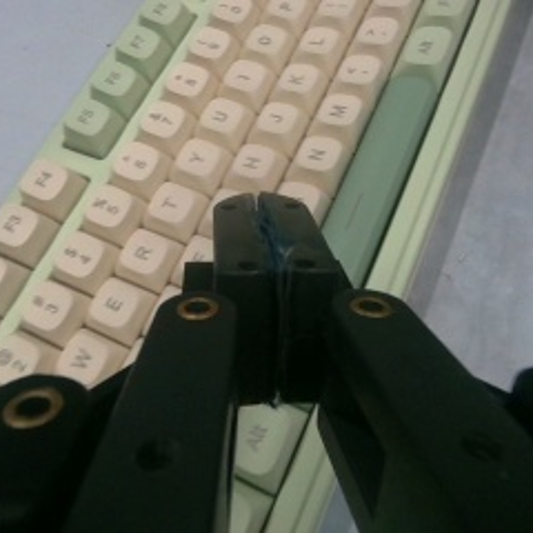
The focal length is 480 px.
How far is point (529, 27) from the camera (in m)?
0.195
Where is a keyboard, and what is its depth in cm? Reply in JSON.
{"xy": [300, 98], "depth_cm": 16.8}
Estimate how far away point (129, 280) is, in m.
0.154
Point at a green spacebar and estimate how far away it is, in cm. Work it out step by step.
Location: (376, 176)
Edges: (351, 164), (402, 186)
Apparent span = sqrt((402 - 351)^2 + (186 - 164)^2) = 56 px
True span: about 1.7 cm
Distance = focal length * true span / apparent span = 480 * 1.7 / 56 = 14.6 cm
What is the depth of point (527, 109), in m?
0.179
